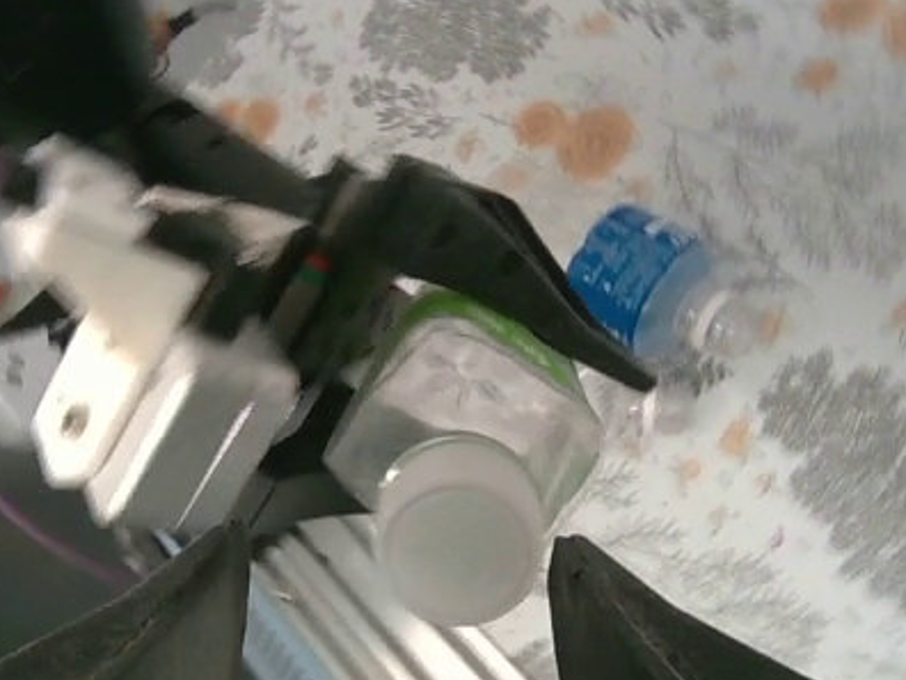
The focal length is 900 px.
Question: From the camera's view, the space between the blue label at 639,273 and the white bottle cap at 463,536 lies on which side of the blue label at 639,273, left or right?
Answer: left

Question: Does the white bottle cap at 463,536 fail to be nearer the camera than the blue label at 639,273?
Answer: no

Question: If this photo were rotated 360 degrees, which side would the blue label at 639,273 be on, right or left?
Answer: right

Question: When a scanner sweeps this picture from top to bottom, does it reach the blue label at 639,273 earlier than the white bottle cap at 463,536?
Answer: yes

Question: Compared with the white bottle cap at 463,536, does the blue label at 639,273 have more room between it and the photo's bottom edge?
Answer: yes

